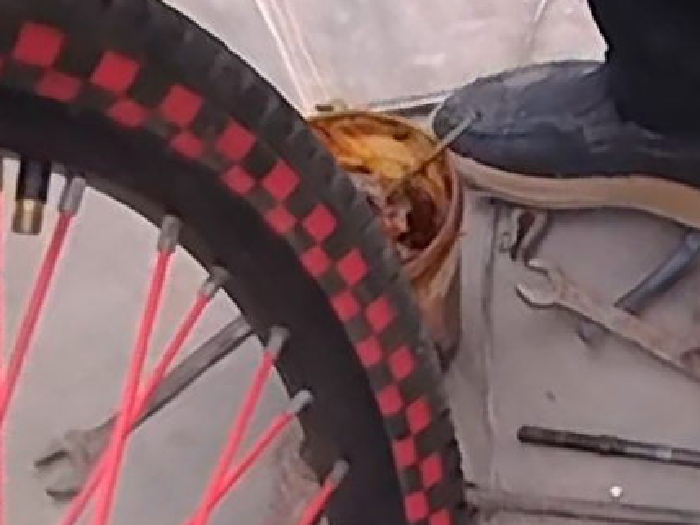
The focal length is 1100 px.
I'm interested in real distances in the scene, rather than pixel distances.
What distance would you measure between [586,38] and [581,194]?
8.16 inches

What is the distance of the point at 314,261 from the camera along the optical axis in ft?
1.341

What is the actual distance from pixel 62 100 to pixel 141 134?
0.031 m

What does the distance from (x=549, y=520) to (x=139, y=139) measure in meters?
0.345

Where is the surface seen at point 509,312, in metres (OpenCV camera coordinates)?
(0.095, 0.030, 0.662)

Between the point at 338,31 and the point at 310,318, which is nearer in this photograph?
the point at 310,318

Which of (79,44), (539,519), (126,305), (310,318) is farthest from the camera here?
(126,305)

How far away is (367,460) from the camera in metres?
0.456

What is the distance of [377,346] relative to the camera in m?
0.439

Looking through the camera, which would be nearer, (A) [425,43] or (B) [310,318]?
(B) [310,318]

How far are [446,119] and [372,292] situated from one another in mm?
327

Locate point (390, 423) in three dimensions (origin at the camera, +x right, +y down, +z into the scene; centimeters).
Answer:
(1.8, 6.3, 45.5)

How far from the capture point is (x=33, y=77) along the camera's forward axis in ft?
1.009

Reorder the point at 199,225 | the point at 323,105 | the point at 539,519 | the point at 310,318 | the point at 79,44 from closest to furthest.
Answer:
the point at 79,44, the point at 199,225, the point at 310,318, the point at 539,519, the point at 323,105

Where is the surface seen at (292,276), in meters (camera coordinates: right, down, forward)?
(-0.018, 0.004, 0.408)

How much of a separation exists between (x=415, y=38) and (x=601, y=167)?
0.229m

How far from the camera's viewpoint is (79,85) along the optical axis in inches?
12.54

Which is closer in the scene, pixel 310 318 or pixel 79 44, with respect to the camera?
pixel 79 44

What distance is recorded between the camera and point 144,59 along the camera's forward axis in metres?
0.330

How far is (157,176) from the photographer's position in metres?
0.356

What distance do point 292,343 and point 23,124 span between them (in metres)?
0.142

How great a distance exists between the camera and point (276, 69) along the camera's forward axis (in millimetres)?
838

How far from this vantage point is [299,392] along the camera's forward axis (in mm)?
438
